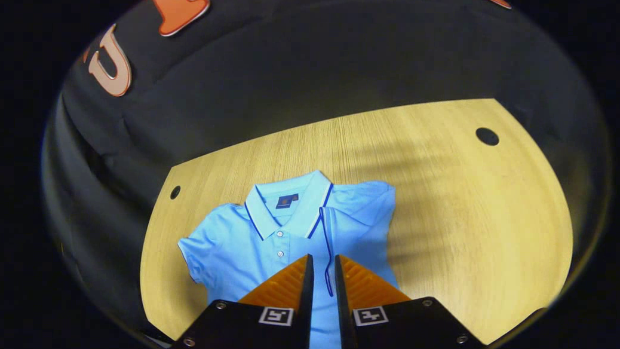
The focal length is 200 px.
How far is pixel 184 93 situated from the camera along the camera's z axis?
1.041 ft

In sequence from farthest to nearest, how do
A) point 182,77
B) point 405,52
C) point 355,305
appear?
point 182,77 → point 405,52 → point 355,305

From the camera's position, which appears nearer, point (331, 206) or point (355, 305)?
point (355, 305)

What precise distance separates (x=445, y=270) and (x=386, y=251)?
0.095 m

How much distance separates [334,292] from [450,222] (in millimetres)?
197

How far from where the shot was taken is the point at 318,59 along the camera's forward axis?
0.277m

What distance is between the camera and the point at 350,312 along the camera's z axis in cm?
6.6

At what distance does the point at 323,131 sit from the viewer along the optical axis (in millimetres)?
426

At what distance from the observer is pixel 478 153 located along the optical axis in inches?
9.92

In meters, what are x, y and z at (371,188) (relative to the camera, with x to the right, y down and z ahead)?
(0.095, 0.025, 0.286)

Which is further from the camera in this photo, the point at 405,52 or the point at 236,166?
the point at 236,166

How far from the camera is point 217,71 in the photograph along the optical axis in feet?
0.927

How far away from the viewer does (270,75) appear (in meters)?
0.309

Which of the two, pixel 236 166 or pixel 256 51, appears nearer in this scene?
pixel 256 51

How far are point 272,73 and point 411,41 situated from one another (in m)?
0.260

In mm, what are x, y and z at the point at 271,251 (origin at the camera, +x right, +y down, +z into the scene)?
(-62, 137, 277)

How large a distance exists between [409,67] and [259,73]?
11.16 inches

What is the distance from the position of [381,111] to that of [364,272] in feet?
1.318

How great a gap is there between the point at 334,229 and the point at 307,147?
216mm

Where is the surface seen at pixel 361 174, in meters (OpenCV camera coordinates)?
(0.089, 0.001, 0.321)

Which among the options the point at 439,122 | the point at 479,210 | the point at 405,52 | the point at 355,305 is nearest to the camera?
the point at 355,305

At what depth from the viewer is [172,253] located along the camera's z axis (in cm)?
35.1

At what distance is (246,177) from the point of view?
41.7 centimetres
